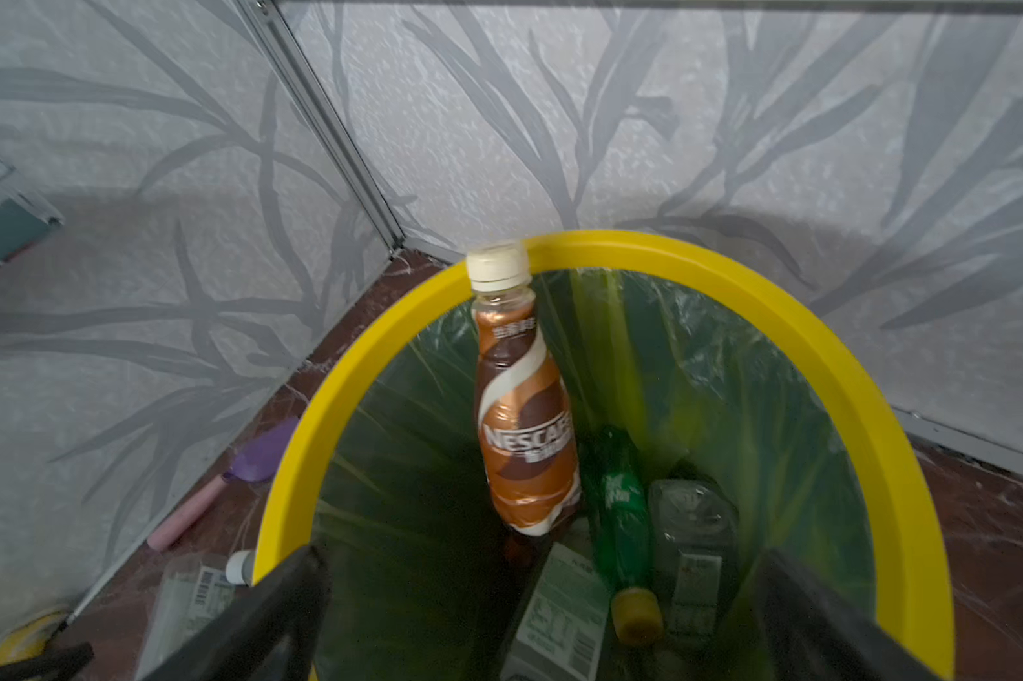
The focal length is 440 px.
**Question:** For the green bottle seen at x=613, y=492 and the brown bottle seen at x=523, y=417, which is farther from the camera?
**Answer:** When the green bottle seen at x=613, y=492 and the brown bottle seen at x=523, y=417 are compared by camera distance, the farther is the green bottle.

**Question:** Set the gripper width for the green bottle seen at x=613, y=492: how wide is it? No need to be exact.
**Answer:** Side to side, the width of the green bottle seen at x=613, y=492 is about 45 mm.

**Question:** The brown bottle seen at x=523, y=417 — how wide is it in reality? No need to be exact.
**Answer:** The brown bottle seen at x=523, y=417 is approximately 47 mm in width.

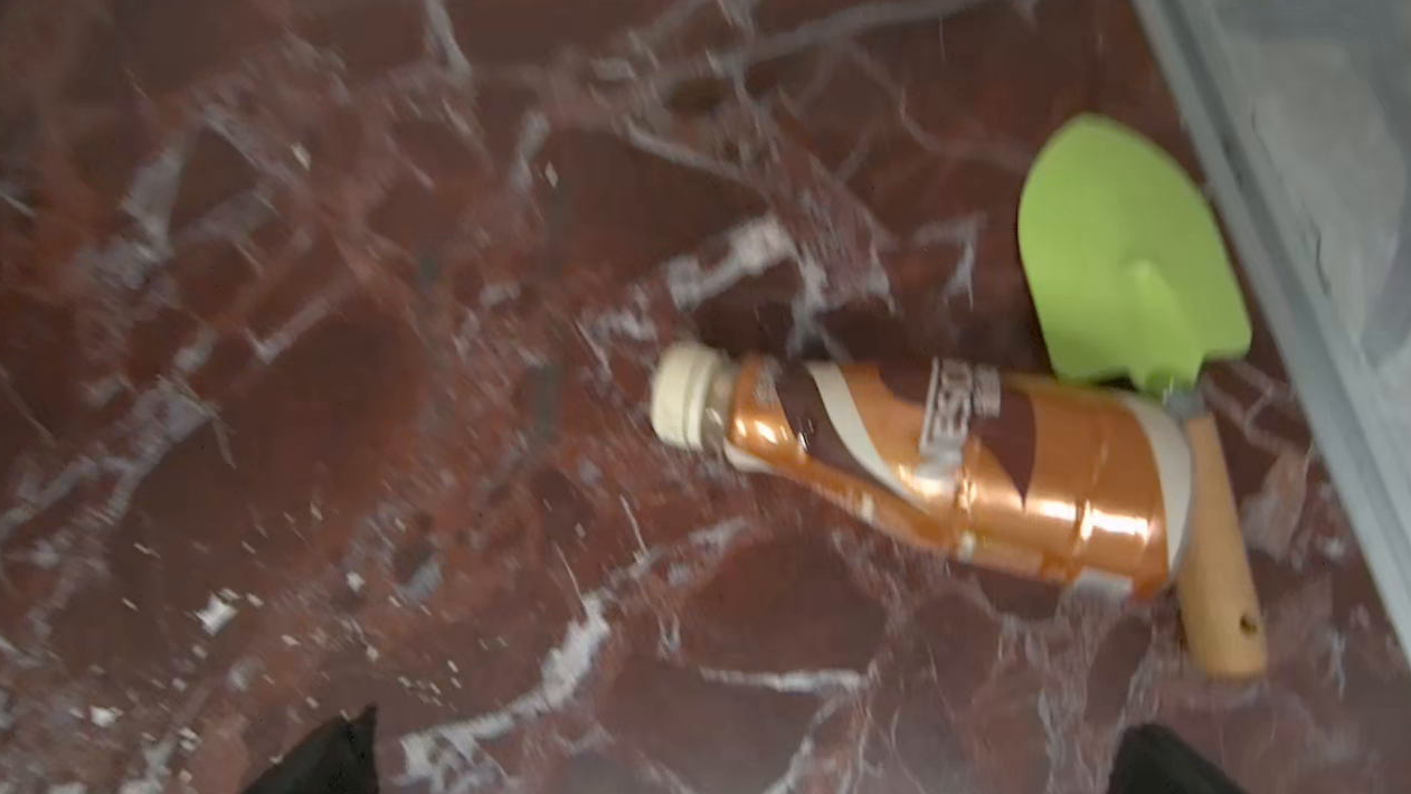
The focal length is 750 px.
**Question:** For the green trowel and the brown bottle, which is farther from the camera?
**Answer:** When the green trowel and the brown bottle are compared by camera distance, the farther is the green trowel.

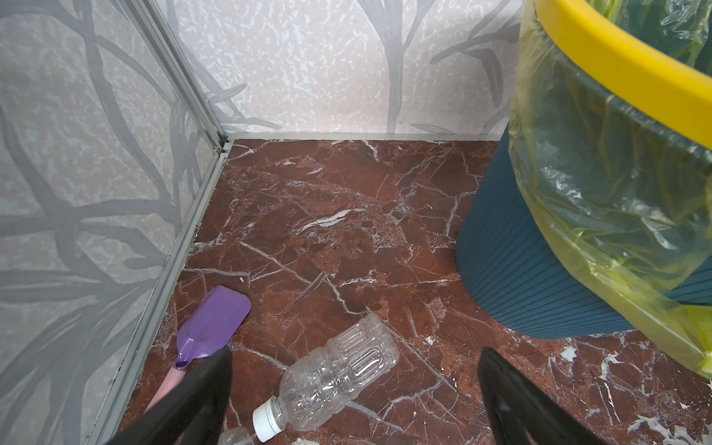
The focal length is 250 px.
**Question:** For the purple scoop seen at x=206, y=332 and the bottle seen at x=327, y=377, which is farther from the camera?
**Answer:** When the purple scoop seen at x=206, y=332 and the bottle seen at x=327, y=377 are compared by camera distance, the farther is the purple scoop.

